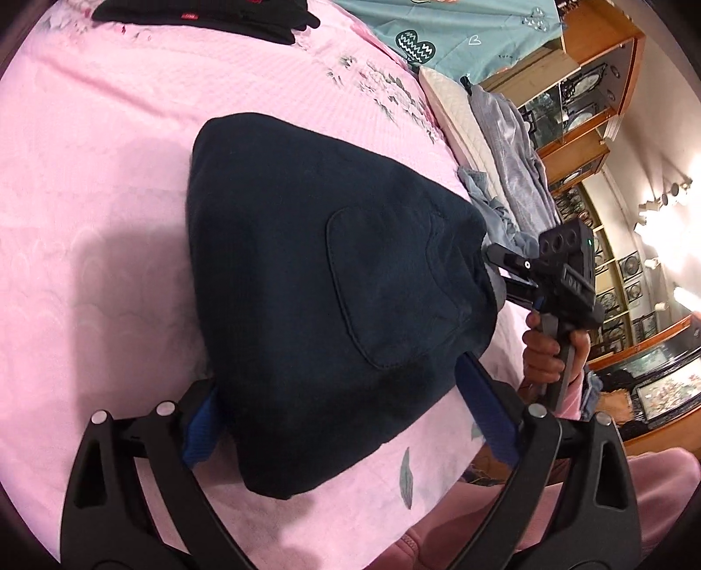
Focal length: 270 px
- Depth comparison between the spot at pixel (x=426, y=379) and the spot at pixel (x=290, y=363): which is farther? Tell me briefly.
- Looks like the spot at pixel (x=426, y=379).
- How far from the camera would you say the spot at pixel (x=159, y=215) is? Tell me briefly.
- Estimated at 0.11 m.
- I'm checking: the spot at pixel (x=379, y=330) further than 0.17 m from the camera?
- no
